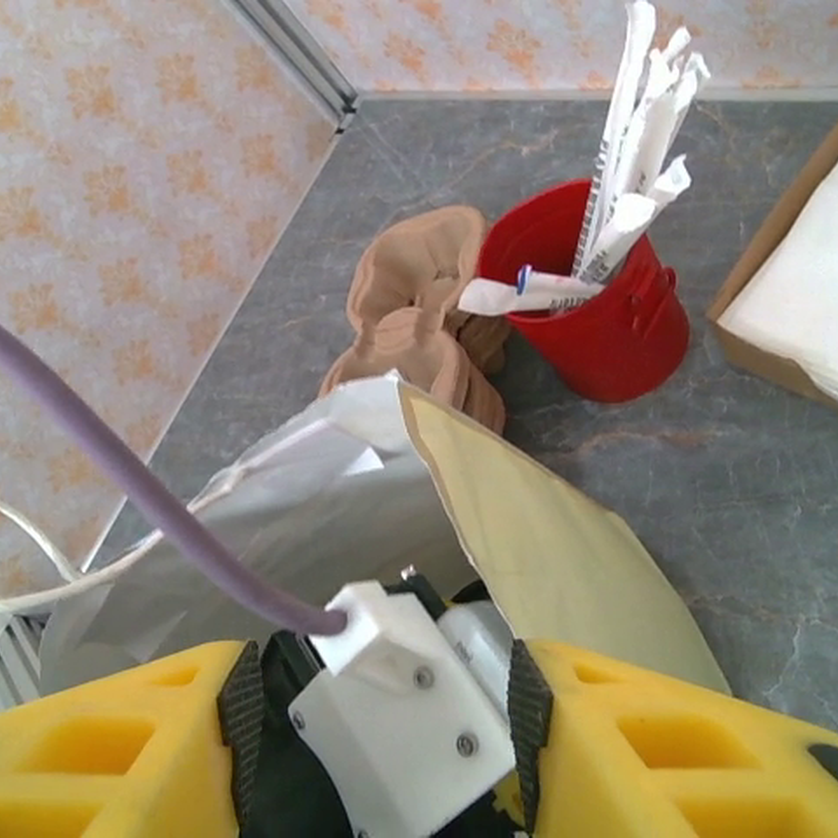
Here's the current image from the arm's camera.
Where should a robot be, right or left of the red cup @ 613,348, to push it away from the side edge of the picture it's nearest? right
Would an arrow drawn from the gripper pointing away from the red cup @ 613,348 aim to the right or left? left
